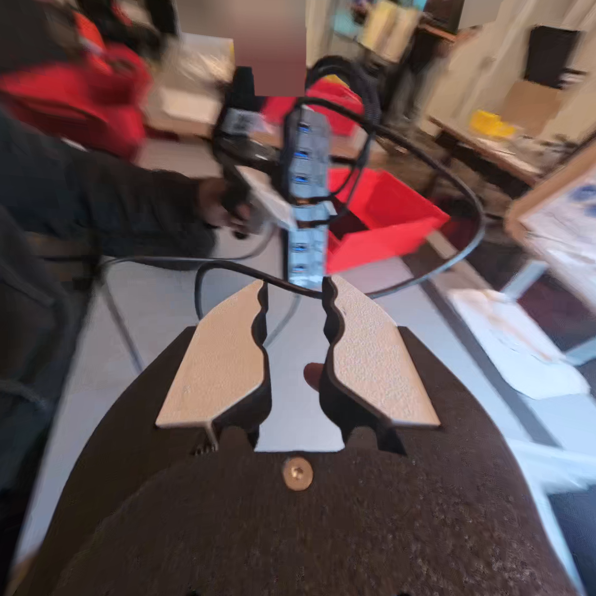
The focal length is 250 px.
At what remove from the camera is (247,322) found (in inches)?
3.78

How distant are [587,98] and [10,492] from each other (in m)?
5.65

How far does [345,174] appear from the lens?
571 millimetres

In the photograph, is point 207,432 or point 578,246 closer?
point 207,432

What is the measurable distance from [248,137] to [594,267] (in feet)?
1.63

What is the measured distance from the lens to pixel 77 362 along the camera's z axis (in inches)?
11.12

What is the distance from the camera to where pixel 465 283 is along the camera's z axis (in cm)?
56.9

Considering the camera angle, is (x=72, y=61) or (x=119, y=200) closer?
(x=119, y=200)

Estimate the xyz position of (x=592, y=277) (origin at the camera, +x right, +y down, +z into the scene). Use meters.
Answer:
(0.405, -0.029, 0.344)

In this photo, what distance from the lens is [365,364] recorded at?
0.256ft

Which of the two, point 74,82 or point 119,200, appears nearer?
point 119,200

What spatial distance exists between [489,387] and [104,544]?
50.1 centimetres

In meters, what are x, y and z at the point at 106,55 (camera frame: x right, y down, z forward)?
(-0.639, -0.811, 0.836)

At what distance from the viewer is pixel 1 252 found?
262mm

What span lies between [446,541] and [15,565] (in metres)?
0.32

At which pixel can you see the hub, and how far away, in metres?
(306, 161), 0.240 metres

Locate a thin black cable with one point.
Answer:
(232, 266)

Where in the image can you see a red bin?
(387,225)

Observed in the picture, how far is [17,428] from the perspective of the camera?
230 mm

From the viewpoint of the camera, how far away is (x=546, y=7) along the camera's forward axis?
3.29 meters
